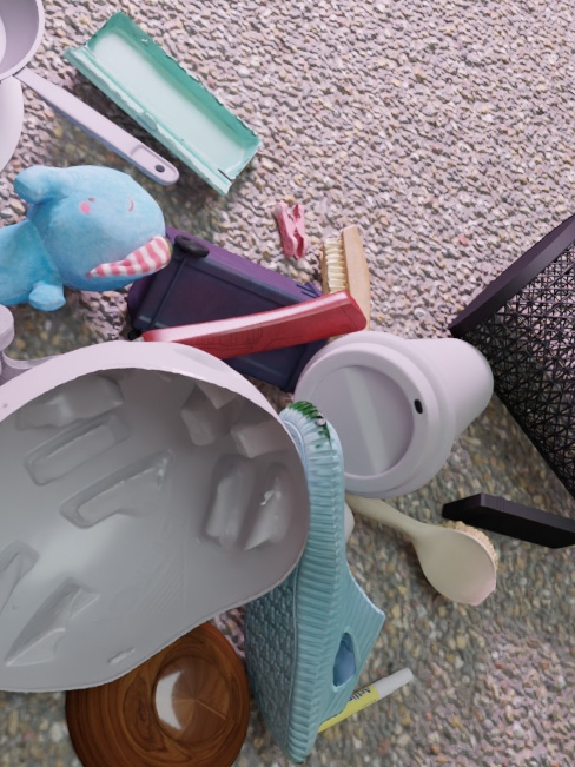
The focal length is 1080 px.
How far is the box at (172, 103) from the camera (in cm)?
98.2
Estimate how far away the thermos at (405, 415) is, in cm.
91.1
